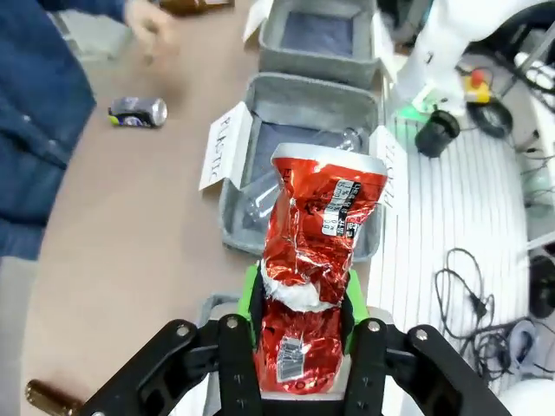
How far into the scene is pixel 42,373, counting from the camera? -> The camera is 40.9 cm from pixel 42,373.
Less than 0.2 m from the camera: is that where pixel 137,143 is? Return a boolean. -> false
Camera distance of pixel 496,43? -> Around 176.0 cm.
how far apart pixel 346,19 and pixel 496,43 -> It's about 206.8 cm.
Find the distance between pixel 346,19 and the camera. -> Roughly 65.7 cm.
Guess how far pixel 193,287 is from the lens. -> Maybe 47.6 cm.
